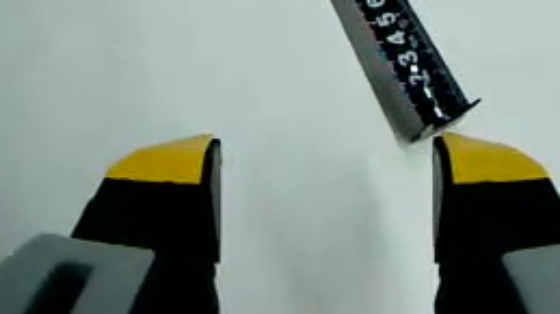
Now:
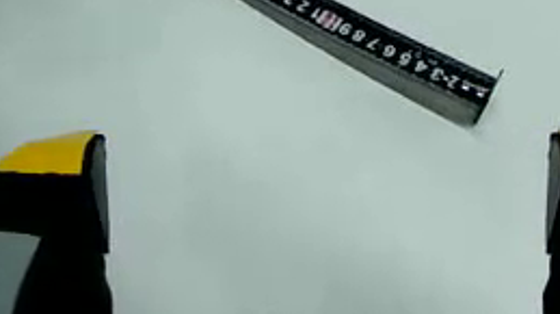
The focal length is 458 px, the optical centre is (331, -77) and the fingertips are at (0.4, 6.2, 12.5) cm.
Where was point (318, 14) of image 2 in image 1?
out of view
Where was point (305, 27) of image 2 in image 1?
out of view
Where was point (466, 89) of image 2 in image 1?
[428, 96]
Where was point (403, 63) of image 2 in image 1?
[380, 24]
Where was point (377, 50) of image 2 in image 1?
out of view
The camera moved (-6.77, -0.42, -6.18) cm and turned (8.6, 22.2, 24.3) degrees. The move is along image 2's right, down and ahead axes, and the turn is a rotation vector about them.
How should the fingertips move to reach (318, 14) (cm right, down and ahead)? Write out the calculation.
Match in image 1: out of view, so can't triangulate
Depth by eye ≈ 27.0 cm
Right of the camera = (x - centre x) * depth / focal length = (318 - 331) * 27.0 / 458 = -0.8 cm
Down from the camera = (y - centre y) * depth / focal length = (14 - (-77)) * 27.0 / 458 = 5.4 cm
From the fingertips = (right, down, depth) - fingertips = (-0.8, 5.4, 27.0) - (0.4, 6.2, 12.5) = (-1.2, -0.8, 14.5) cm
Would the fingertips close on that exact spot? no
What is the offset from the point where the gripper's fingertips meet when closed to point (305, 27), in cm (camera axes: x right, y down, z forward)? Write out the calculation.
Match in image 1: out of view, so can't triangulate
Depth by eye ≈ 26.5 cm
Right of the camera = (x - centre x) * depth / focal length = (305 - 331) * 26.5 / 458 = -1.5 cm
Down from the camera = (y - centre y) * depth / focal length = (27 - (-77)) * 26.5 / 458 = 6.0 cm
From the fingertips = (right, down, depth) - fingertips = (-1.5, 6.0, 26.5) - (0.4, 6.2, 12.5) = (-1.9, -0.2, 14.0) cm
Would the fingertips close on that exact spot? no
